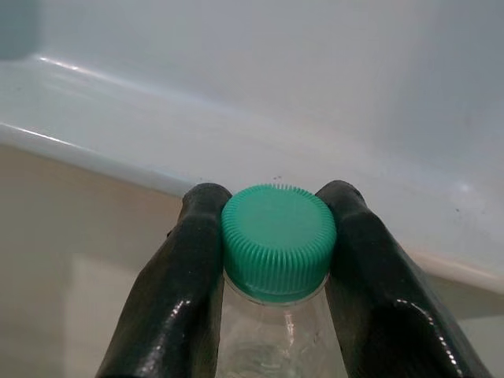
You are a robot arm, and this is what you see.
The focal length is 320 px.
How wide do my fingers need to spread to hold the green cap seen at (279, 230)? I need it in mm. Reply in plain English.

Maybe 27 mm.

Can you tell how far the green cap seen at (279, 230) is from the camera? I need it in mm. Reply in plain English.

The depth is 77 mm.

